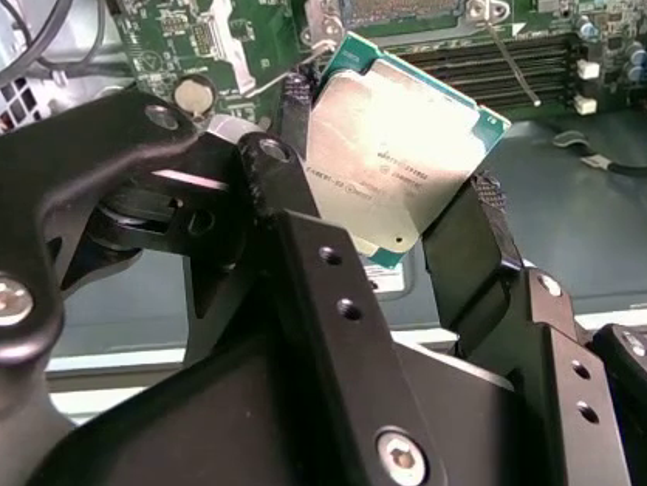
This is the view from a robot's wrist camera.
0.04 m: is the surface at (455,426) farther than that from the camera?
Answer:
Yep.
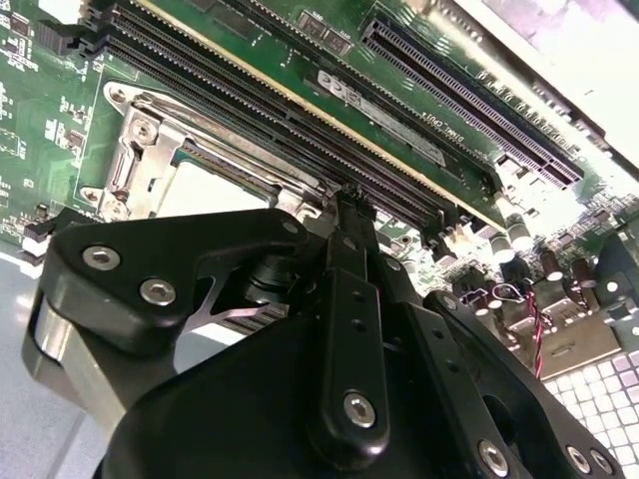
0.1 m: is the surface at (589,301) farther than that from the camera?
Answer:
Yep.
